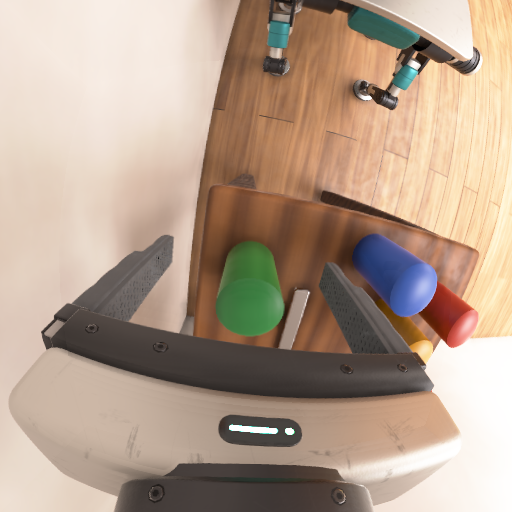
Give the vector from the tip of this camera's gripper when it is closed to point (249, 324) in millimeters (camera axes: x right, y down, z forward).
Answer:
(1, 47, -23)

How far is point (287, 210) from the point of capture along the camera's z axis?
0.251 meters

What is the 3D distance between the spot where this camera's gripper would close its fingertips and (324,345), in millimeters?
184

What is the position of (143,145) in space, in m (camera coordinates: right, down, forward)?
(-0.201, -0.197, 0.387)

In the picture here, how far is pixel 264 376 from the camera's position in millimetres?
65

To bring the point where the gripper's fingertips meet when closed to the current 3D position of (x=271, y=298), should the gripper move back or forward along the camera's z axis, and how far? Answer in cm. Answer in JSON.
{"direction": "back", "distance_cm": 3.0}

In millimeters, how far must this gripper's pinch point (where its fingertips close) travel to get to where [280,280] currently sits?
81

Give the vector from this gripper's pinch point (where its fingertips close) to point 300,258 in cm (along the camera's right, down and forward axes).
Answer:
(5.5, -0.2, 6.1)

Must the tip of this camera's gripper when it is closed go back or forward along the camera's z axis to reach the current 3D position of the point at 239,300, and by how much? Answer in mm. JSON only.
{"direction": "back", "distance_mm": 30}

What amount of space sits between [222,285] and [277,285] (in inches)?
1.65

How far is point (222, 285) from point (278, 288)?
0.042m

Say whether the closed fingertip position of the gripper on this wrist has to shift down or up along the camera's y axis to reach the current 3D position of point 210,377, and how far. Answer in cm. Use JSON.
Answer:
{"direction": "down", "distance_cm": 2.7}

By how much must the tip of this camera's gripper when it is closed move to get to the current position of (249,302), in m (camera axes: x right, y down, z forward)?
(0.001, 0.028, -0.029)

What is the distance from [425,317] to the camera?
0.254 meters

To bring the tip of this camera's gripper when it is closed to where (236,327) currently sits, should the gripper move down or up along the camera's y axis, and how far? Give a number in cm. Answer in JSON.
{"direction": "down", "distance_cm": 5.0}

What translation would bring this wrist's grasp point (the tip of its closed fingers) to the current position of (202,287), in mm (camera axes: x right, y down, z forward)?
(-55, 31, 72)

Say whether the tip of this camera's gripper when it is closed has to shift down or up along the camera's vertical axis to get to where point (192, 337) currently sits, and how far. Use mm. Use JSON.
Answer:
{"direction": "down", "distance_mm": 21}

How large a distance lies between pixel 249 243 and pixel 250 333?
0.098 meters

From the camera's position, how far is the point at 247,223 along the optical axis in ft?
0.838

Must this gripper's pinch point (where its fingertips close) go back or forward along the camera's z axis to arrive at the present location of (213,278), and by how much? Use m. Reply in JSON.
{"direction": "forward", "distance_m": 0.068}
